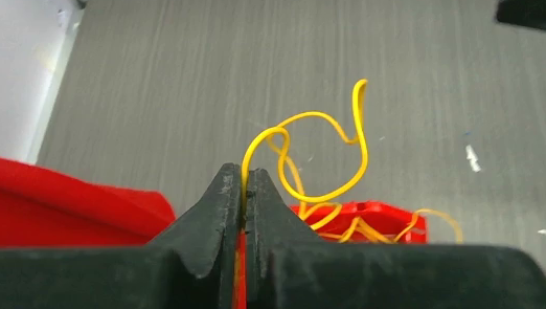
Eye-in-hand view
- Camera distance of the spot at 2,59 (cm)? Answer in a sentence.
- The spot at 2,59 has a depth from the camera of 58.7 centimetres.
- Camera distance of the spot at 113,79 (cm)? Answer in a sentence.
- The spot at 113,79 has a depth from the camera of 63.2 centimetres.
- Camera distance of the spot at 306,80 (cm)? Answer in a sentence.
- The spot at 306,80 has a depth from the camera of 55.5 centimetres.
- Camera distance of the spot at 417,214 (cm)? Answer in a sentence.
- The spot at 417,214 has a depth from the camera of 42.4 centimetres.
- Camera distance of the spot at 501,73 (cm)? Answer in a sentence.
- The spot at 501,73 has a depth from the camera of 50.1 centimetres.
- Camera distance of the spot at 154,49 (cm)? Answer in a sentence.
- The spot at 154,49 has a depth from the camera of 63.3 centimetres.
